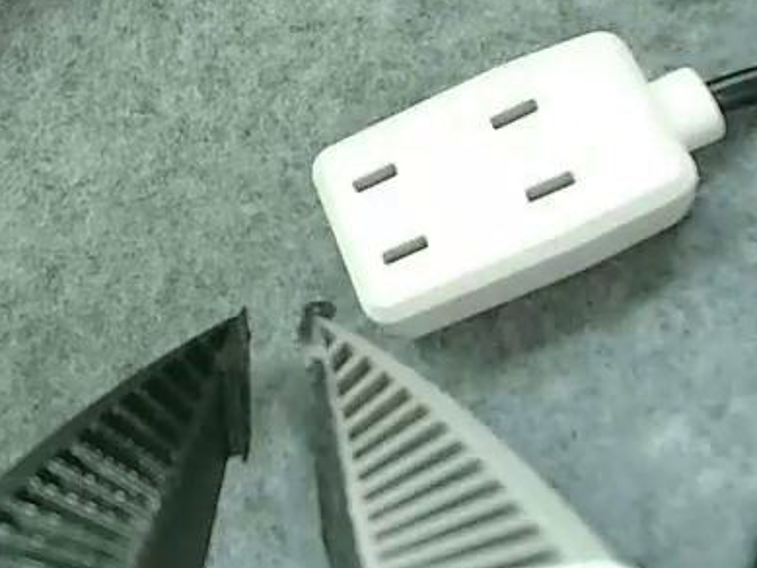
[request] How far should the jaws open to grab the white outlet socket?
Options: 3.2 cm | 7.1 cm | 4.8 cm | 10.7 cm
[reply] 3.2 cm
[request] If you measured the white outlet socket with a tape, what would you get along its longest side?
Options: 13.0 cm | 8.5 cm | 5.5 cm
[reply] 5.5 cm
